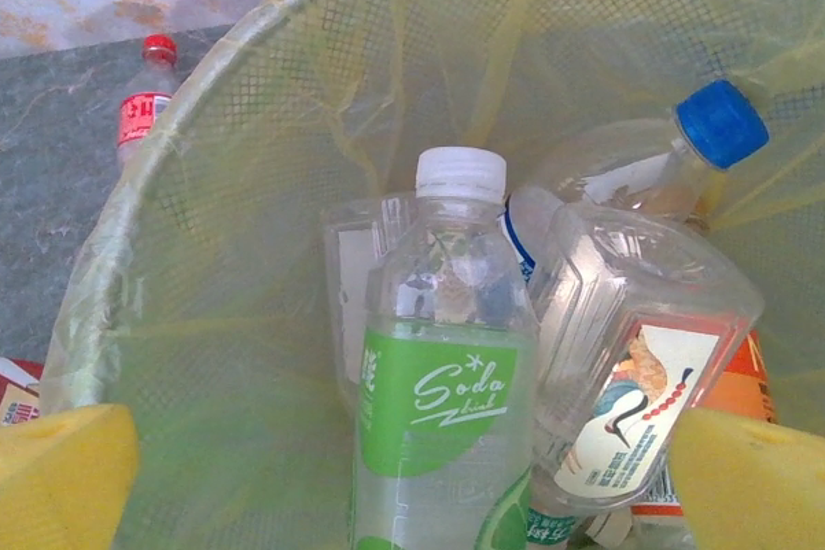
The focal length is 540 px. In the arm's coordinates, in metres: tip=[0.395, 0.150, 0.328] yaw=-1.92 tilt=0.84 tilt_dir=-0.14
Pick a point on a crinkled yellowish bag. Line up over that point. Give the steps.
Crinkled yellowish bag: pixel (504, 29)
Going straight down, the gripper lands at: (460, 431)
Gap right in the picture ≈ 0.023 m
Gap up in the picture ≈ 0.141 m
Picture right, in the arm's axes = (cos(yaw), sin(yaw)) = (cos(-1.92), sin(-1.92)) = (-0.342, -0.940)
Picture up, in the arm's axes = (-sin(yaw), cos(yaw)) = (0.940, -0.342)
Move = gap right × picture right + gap up × picture up = 0.023 × (-0.342, -0.940) + 0.141 × (0.940, -0.342) = (0.125, -0.070) m
New position = tip + move = (0.395, 0.150) + (0.125, -0.070) = (0.520, 0.080) m
Distance to move = √(0.125² + (-0.070)²) = 0.143 m
Already lined up (within 0.02 m)? 0.143 ≥ 0.02, so no
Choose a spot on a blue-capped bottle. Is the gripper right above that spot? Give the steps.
Blue-capped bottle: pixel (651, 166)
Going straight down, the gripper lands at: (460, 431)
Gap right in the picture ≈ 0.072 m
Gap up in the picture ≈ 0.091 m
Picture right, in the arm's axes = (cos(yaw), sin(yaw)) = (cos(-1.92), sin(-1.92)) = (-0.342, -0.940)
Picture up, in the arm's axes = (-sin(yaw), cos(yaw)) = (0.940, -0.342)
Move = gap right × picture right + gap up × picture up = 0.072 × (-0.342, -0.940) + 0.091 × (0.940, -0.342) = (0.061, -0.099) m
New position = tip + move = (0.395, 0.150) + (0.061, -0.099) = (0.456, 0.051) m
Distance to move = √(0.061² + (-0.099)²) = 0.116 m
Lined up (within 0.02 m)? 0.116 ≥ 0.02, so no
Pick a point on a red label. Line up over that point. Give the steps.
Red label: pixel (139, 111)
Going straight down, the gripper lands at: (460, 431)
Gap right in the picture ≈ -0.286 m
Gap up in the picture ≈ 0.257 m
Picture right, in the arm's axes = (cos(yaw), sin(yaw)) = (cos(-1.92), sin(-1.92)) = (-0.342, -0.940)
Picture up, in the arm's axes = (-sin(yaw), cos(yaw)) = (0.940, -0.342)
Move = gap right × picture right + gap up × picture up = -0.286 × (-0.342, -0.940) + 0.257 × (0.940, -0.342) = (0.339, 0.181) m
New position = tip + move = (0.395, 0.150) + (0.339, 0.181) = (0.734, 0.331) m
Distance to move = √(0.339² + 0.181²) = 0.384 m
Already lined up (within 0.02 m)? 0.384 ≥ 0.02, so no
